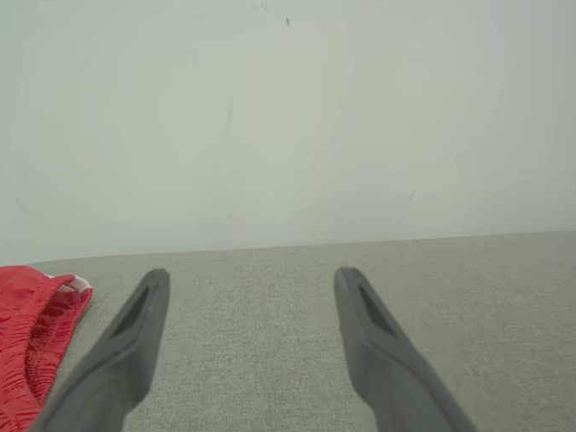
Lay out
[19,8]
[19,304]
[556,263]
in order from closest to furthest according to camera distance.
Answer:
[19,304] < [556,263] < [19,8]

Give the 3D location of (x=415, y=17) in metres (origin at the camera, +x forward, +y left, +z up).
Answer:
(0.578, -0.161, 0.252)

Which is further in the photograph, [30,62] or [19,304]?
[30,62]

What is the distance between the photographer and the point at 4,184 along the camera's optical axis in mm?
579

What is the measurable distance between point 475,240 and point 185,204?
1.282ft

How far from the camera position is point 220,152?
60.2 centimetres

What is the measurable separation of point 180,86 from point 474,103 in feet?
1.34

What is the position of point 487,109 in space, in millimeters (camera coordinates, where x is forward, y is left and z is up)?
(626, -277, 146)

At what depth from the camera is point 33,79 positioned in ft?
1.79

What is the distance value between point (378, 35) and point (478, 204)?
294mm

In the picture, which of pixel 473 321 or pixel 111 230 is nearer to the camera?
pixel 473 321

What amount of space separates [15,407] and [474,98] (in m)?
0.64

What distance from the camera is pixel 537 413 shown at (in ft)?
0.79

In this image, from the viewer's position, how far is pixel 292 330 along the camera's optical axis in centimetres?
31.0

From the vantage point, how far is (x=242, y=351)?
28.9 cm

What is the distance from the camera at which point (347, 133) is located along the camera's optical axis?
2.013ft

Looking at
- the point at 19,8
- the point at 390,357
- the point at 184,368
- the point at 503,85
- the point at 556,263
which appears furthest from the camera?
the point at 503,85

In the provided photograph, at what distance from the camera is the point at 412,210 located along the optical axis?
66.1 centimetres

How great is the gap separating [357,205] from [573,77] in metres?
0.34

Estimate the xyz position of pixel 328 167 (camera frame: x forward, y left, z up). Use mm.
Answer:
(626, -58, 70)

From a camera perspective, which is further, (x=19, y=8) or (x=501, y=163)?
(x=501, y=163)

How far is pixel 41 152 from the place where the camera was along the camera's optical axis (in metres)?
0.57

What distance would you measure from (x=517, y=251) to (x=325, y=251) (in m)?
0.20
